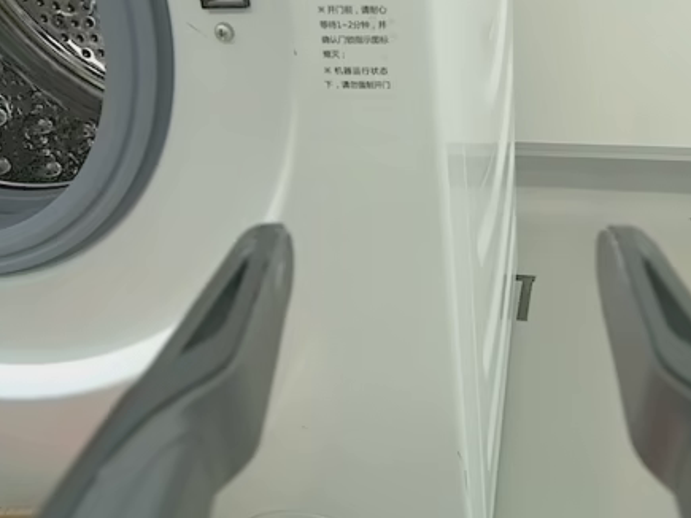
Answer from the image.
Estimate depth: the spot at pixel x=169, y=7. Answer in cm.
32.4 cm
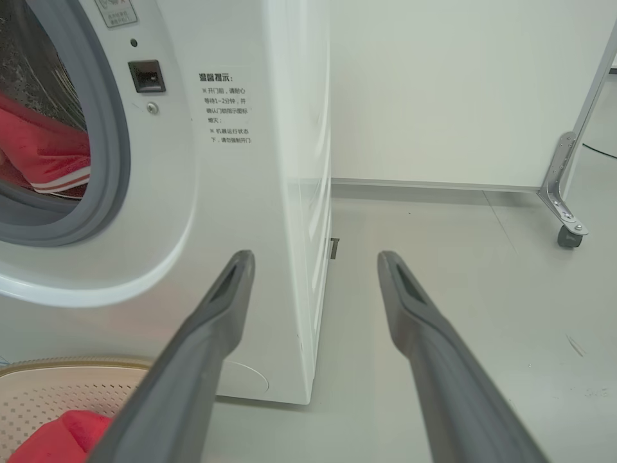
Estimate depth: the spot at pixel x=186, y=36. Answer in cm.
17.1 cm
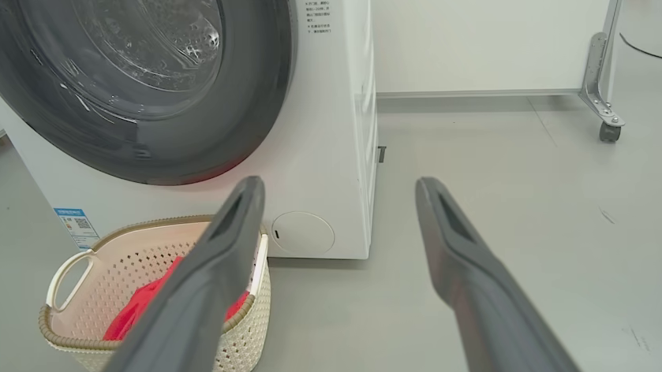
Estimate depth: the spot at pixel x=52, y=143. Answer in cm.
54.4 cm
